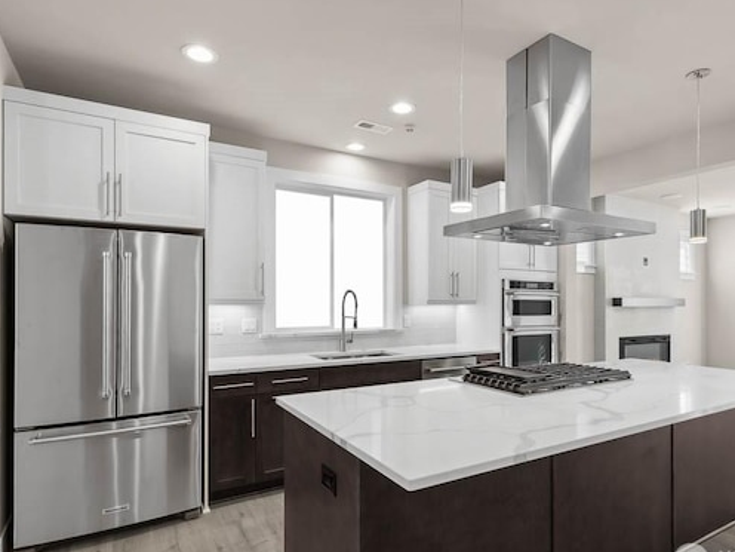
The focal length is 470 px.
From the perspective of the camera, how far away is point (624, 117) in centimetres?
357

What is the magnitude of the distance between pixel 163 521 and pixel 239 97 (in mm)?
2778

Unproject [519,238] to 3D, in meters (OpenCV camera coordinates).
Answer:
(0.93, -0.23, 2.85)

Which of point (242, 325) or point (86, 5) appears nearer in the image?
point (86, 5)

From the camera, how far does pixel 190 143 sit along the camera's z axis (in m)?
3.02

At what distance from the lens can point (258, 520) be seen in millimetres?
2891

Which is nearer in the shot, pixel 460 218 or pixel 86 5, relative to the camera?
pixel 86 5

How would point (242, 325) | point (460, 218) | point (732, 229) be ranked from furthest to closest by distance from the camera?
point (732, 229)
point (460, 218)
point (242, 325)

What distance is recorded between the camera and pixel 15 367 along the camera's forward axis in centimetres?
248

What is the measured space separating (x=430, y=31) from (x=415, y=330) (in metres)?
2.95

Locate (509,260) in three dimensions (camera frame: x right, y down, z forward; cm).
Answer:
(138, -15, 453)

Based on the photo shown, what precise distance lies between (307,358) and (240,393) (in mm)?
667

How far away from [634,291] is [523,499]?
4.23 meters

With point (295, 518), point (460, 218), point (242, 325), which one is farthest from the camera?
point (460, 218)

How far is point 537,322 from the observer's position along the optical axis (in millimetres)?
4579

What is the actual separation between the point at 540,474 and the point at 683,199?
477 cm

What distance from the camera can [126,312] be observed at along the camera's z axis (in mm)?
2734

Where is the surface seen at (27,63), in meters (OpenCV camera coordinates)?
(-1.96, -1.23, 2.80)

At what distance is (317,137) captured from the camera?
13.2 feet

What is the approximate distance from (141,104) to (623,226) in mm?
3254

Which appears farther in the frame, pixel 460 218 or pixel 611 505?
pixel 460 218

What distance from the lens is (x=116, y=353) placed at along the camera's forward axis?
2.70 m

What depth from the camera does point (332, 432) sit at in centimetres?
155
